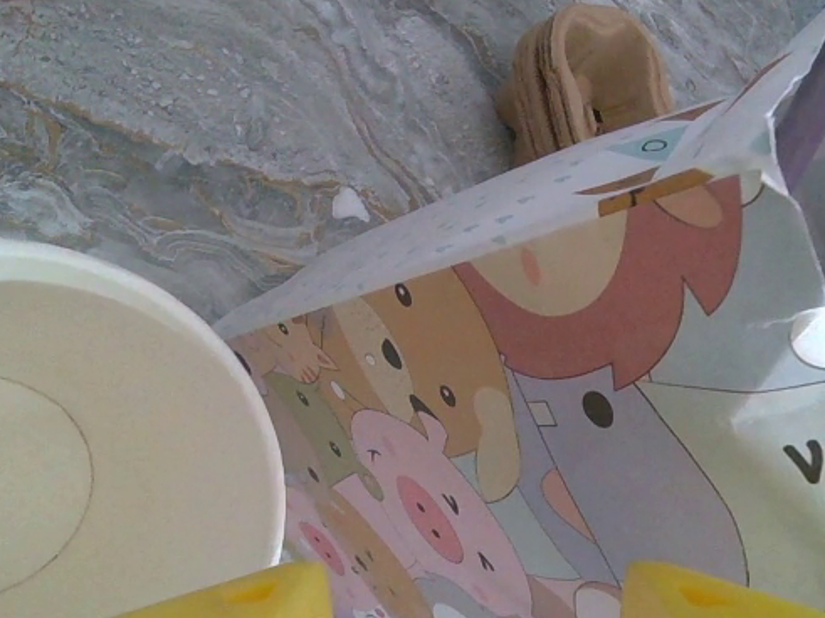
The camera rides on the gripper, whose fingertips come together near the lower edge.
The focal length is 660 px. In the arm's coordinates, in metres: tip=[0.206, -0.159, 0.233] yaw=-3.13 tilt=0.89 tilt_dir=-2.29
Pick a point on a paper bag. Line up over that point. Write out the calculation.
Paper bag: pixel (580, 370)
Where the gripper would land: (124, 512)
Offset right in the image ≈ 0.025 m
Offset up in the image ≈ 0.035 m
Image right, in the arm's axes = (cos(yaw), sin(yaw)) = (cos(-3.13), sin(-3.13)) = (-1.000, -0.012)
Image up, in the arm's axes = (-sin(yaw), cos(yaw)) = (0.012, -1.000)
Move = offset right * image right + offset up * image up = 0.025 * (-1.000, -0.012) + 0.035 * (0.012, -1.000) = (-0.025, -0.035) m
New position = tip + move = (0.206, -0.159) + (-0.025, -0.035) = (0.181, -0.194) m
Distance to move = sqrt((-0.025)^2 + (-0.035)^2) = 0.043 m
Lined up to begin with (within 0.02 m)? 0.043 >= 0.02, so no
